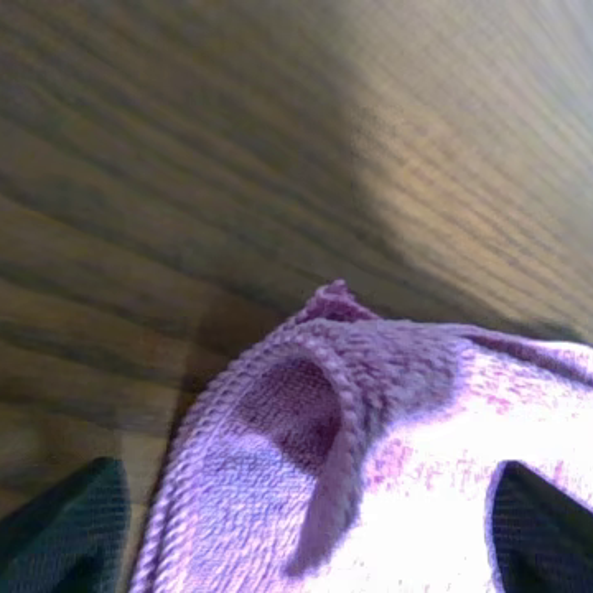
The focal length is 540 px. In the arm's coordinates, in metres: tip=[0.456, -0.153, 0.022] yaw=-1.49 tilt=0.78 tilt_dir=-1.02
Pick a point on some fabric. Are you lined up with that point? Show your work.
Fabric: at (277, 455)
Spot straight below the gripper: (229, 449)
Error right in the image: about 0.012 m
Error up in the image: about -0.004 m
Image right, in the arm's axes = (cos(yaw), sin(yaw)) = (cos(-1.49), sin(-1.49)) = (0.081, -0.997)
Image up, in the arm's axes = (-sin(yaw), cos(yaw)) = (0.997, 0.081)
Move = error right * image right + error up * image up = 0.012 * (0.081, -0.997) + (-0.004) * (0.997, 0.081) = (-0.003, -0.012) m
New position = tip + move = (0.456, -0.153) + (-0.003, -0.012) = (0.453, -0.165) m
Length of the move = sqrt((-0.003)^2 + (-0.012)^2) = 0.012 m
Lined up (within 0.02 m)? 0.012 < 0.02, so yes
